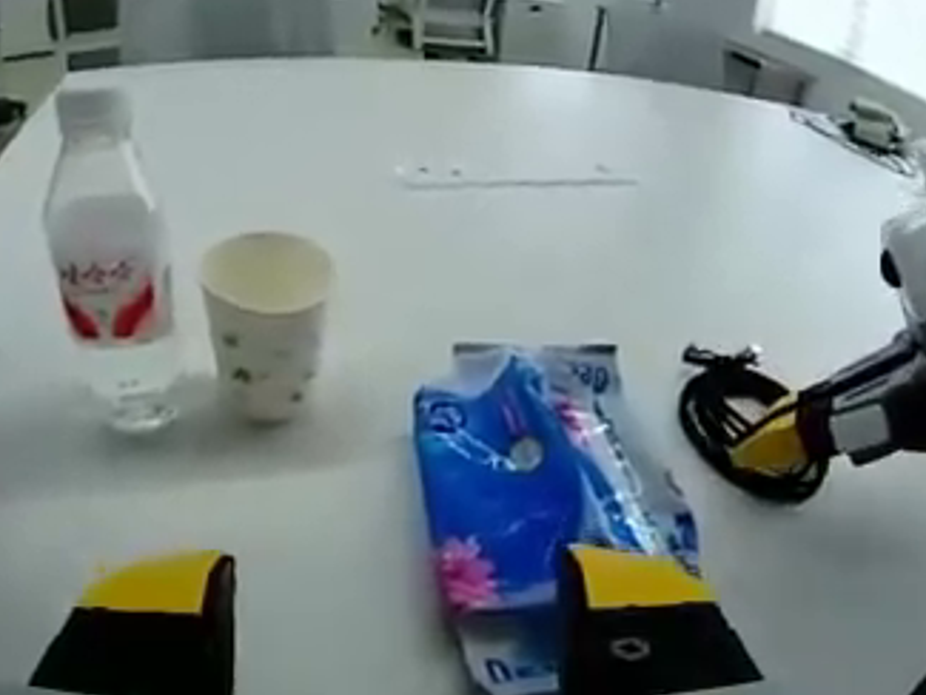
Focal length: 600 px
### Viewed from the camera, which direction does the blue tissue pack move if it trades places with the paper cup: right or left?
Left

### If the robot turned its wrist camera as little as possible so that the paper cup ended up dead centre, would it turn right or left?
Left

